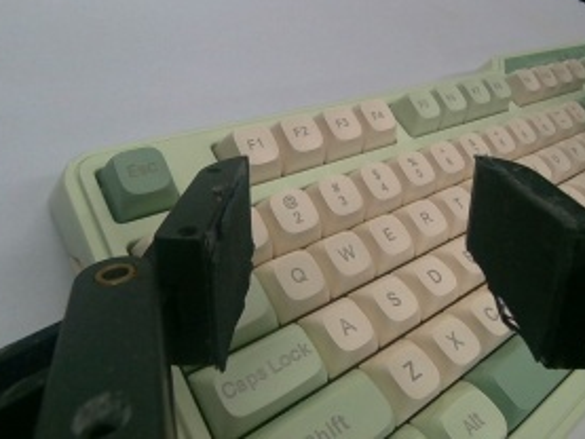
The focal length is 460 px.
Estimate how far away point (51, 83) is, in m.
0.195
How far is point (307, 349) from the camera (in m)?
0.118
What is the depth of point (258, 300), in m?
0.122
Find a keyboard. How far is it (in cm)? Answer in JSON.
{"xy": [379, 353], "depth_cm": 12.8}
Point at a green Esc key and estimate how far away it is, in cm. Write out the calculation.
Position in the image: (138, 188)
Edges: (104, 196), (167, 171)
Apparent span = sqrt((167 - 104)^2 + (196 - 171)^2) = 68 px
Actual span: about 1.9 cm
Depth = focal length * actual span / apparent span = 460 * 1.9 / 68 = 12.9 cm
